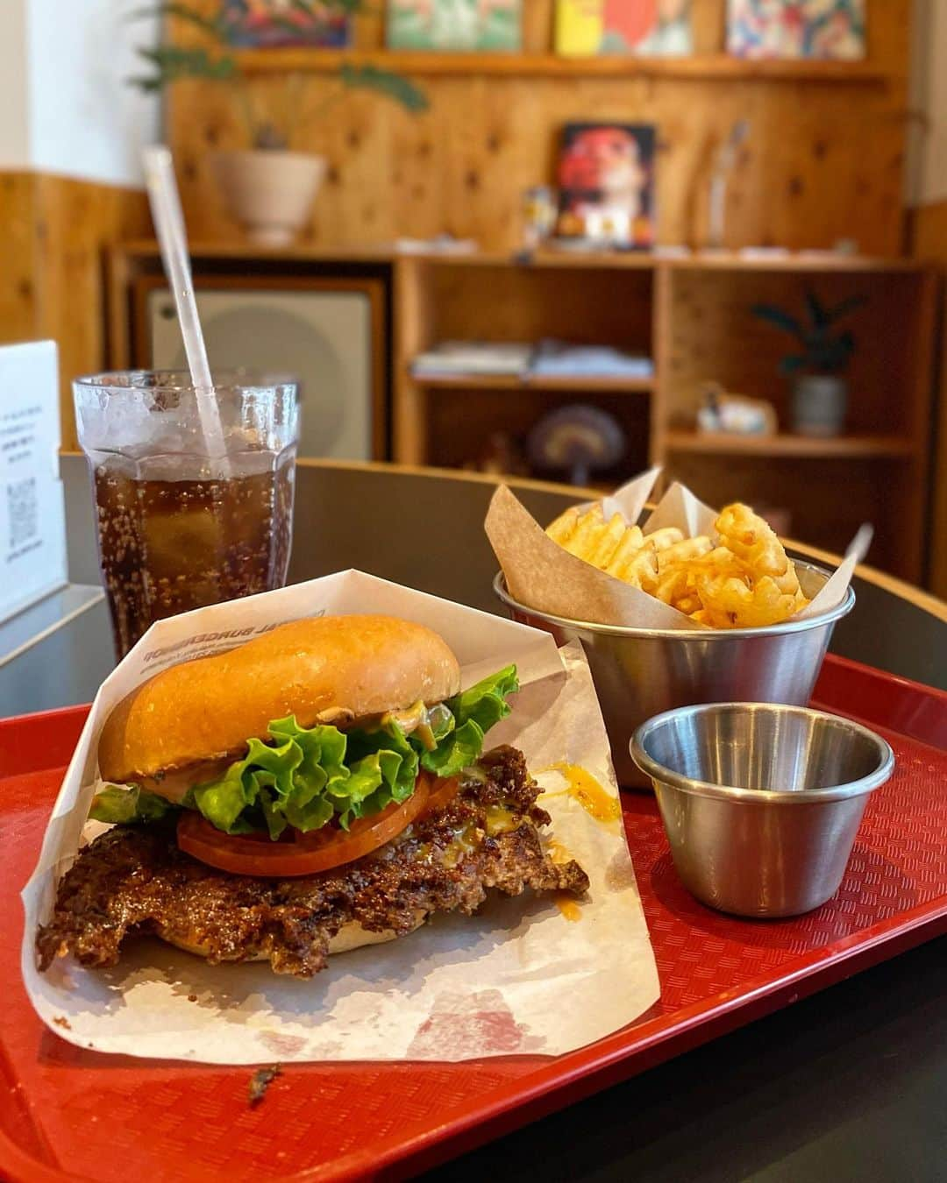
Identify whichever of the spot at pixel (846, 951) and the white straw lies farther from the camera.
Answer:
the white straw
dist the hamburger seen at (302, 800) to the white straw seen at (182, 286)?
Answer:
23.5 cm
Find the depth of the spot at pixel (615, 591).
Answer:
61.8 cm
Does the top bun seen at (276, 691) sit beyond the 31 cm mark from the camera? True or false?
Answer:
true
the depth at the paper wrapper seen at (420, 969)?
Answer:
52.4 cm
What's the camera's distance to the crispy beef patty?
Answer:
51.8 cm
